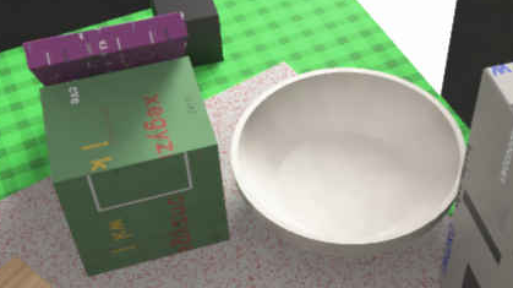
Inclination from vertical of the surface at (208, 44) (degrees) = 0
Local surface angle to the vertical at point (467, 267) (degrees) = 0
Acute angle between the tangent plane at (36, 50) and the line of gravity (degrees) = 51
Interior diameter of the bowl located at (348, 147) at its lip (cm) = 14
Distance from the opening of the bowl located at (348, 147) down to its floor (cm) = 3
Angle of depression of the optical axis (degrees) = 48
